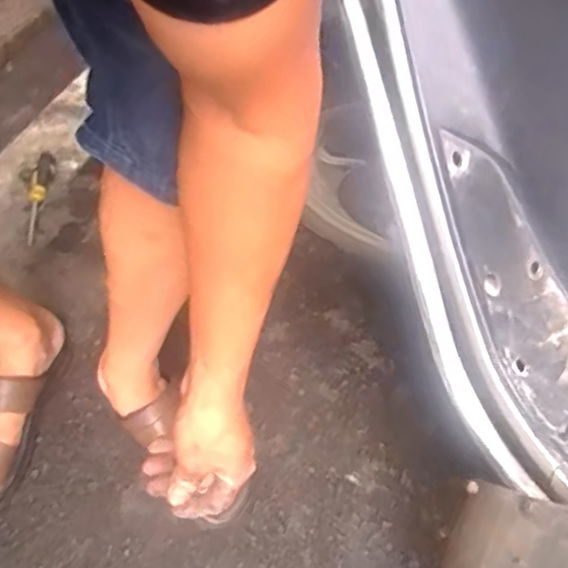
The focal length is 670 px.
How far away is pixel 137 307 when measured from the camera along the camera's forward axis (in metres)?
0.680

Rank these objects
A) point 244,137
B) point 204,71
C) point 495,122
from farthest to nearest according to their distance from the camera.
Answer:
point 495,122 → point 244,137 → point 204,71

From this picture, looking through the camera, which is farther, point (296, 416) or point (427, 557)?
point (296, 416)

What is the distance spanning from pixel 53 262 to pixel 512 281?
0.729 metres

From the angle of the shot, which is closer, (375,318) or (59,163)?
(375,318)

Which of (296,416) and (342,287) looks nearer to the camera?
(296,416)

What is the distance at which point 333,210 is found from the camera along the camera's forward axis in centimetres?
89.0

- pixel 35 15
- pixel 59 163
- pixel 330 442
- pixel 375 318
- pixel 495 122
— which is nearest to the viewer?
pixel 495 122

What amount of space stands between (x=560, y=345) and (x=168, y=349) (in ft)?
1.492

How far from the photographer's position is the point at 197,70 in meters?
0.308

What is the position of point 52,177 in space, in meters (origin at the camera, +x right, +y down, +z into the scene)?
(-0.388, -0.178, 1.123)

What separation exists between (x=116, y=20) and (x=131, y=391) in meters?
0.434

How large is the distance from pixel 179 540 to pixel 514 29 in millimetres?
606

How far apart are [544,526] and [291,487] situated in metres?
0.373

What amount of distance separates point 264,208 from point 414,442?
1.743ft

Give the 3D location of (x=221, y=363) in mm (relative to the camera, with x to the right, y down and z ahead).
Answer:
(-45, 57, 478)

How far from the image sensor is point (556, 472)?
49.0cm

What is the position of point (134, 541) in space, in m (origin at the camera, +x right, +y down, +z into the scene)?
(-0.165, 0.284, 0.739)

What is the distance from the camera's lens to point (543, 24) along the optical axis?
428 mm

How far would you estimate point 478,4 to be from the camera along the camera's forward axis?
0.445 meters

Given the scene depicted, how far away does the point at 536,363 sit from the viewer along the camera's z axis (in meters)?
0.532

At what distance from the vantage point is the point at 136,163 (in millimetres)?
497

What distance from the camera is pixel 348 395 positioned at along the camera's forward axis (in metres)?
0.875
